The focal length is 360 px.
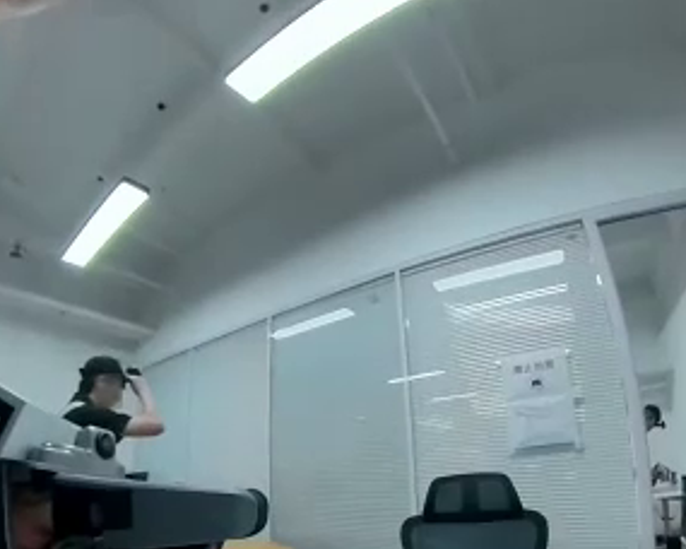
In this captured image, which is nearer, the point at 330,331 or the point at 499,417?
the point at 499,417

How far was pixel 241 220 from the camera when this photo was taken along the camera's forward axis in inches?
135.24

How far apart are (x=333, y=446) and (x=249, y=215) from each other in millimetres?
2286

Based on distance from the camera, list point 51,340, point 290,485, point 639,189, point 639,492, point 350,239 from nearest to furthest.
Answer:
point 639,492 → point 639,189 → point 290,485 → point 350,239 → point 51,340

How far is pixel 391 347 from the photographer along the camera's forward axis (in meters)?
2.055

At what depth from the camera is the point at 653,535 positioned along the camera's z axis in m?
0.938

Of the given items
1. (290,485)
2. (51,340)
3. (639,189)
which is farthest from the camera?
(51,340)

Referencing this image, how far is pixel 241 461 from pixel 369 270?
1.624 meters

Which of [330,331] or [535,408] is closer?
[535,408]

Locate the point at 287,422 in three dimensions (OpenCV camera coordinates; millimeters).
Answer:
(-377, 959, 2233)

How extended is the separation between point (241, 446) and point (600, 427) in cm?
228.7

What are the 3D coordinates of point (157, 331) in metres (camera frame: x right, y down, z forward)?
(-2.027, 0.529, 3.726)

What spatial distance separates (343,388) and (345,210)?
1.313m

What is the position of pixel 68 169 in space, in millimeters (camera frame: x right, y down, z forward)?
(-2246, -1003, 2741)

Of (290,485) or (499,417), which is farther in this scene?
(290,485)

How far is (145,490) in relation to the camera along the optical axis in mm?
144

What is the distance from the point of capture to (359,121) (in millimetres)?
2681

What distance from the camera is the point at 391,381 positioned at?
1.959m

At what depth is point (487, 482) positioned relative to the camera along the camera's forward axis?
1064mm

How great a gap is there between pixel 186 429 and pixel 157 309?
159.7 centimetres

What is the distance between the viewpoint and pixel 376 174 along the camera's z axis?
2713 mm

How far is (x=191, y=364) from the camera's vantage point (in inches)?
122.57

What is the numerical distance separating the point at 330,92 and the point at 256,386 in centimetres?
211.8
